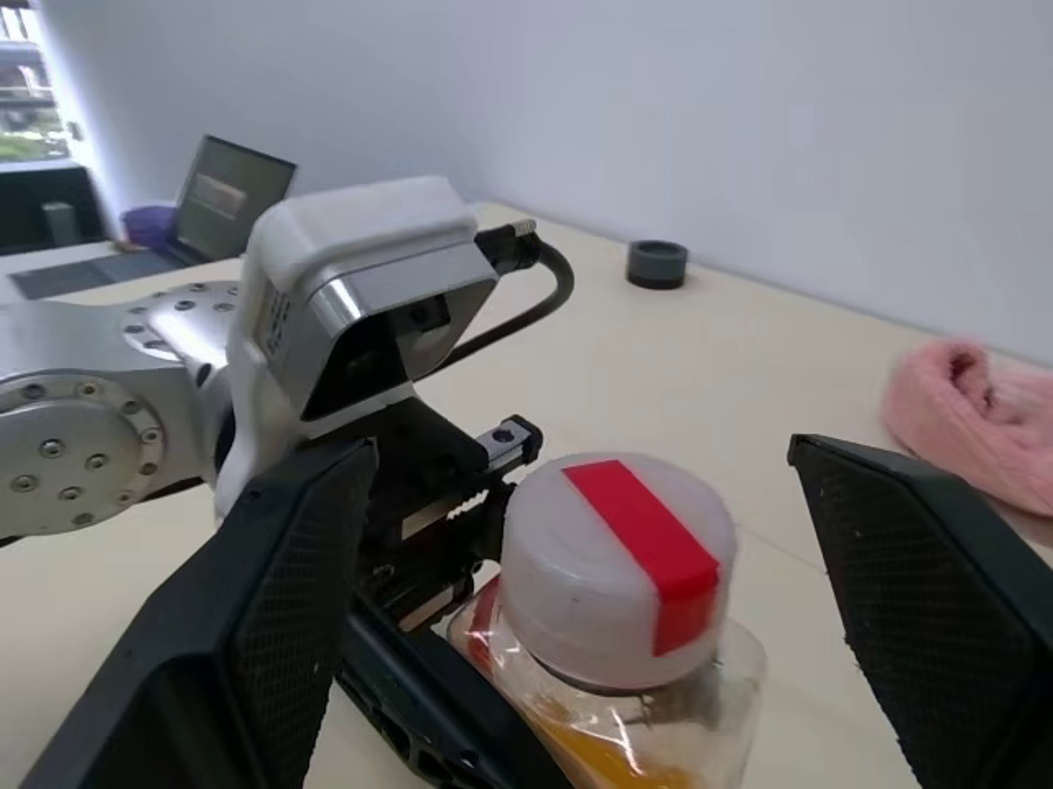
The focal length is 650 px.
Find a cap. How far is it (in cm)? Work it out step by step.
Pixel: (619, 549)
Endpoints: (596, 686), (634, 454)
Size in the image = √((634 − 596)² + (686 − 454)²) = 235 px
Real size ≈ 3.7 cm
Depth = focal length × real size / size in the image = 650 × 3.7 / 235 = 10.2 cm
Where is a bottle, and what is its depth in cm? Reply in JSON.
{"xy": [601, 632], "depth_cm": 9.1}
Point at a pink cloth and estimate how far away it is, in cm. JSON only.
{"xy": [981, 426], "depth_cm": 36.3}
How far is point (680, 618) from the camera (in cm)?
9.2
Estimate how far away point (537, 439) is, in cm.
19.0
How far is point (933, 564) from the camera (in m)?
0.07
